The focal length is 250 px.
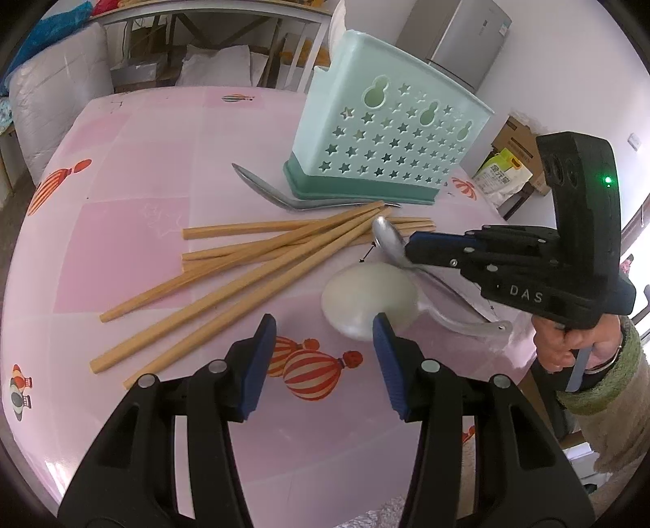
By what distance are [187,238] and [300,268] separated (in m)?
0.080

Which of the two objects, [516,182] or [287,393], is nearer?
[287,393]

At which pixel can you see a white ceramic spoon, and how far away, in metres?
(369, 300), 0.140 metres

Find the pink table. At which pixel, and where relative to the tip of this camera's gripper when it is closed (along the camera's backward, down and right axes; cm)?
[121, 227], offset (-0.3, -5.7, -14.7)

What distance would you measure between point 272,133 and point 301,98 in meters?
0.201

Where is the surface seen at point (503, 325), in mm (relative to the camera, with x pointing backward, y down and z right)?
(-203, 68, 181)

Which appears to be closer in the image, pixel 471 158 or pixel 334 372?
pixel 334 372

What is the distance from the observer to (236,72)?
3.563 ft

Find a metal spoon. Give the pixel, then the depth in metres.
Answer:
(387,241), 0.178 metres

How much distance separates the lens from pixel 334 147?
184 millimetres

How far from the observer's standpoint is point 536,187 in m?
1.107

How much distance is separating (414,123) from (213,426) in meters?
0.237

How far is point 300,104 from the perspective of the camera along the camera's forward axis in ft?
1.228

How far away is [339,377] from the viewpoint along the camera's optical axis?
13.0 cm

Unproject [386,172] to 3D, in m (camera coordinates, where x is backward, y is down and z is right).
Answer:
(-0.228, -0.084, 0.058)

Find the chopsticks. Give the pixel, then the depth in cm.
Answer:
(252, 267), 15.5 cm

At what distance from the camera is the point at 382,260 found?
198 millimetres

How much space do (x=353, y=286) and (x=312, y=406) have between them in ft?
0.241

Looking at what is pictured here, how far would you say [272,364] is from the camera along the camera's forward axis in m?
0.123

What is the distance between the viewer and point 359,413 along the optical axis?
0.390 feet

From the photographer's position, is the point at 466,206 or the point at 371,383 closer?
the point at 371,383

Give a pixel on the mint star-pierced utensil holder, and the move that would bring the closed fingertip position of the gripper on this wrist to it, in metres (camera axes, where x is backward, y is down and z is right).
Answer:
(386, 142), offset (-0.065, -0.136, 0.052)
